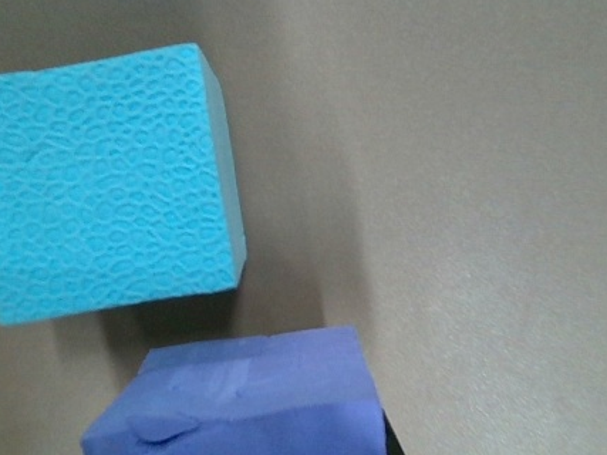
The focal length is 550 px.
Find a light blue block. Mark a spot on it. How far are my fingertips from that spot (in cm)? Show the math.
Where the fingertips would meet: pixel (261, 430), depth ≈ 16.4 cm
Light blue block: pixel (100, 164), depth ≈ 12.9 cm
Ahead = object depth - fingertip depth = 12.9 - 16.4 = -3.5 cm
Right of the fingertips ≈ -3.6 cm
Down from the fingertips ≈ -7.5 cm
Distance = sqrt(ahead^2 + right^2 + down^2) = sqrt((-3.5)^2 + (-3.6)^2 + (-7.5)^2) = 9.0 cm
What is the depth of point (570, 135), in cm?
18.6
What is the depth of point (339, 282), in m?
0.193
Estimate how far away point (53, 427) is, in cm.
19.9
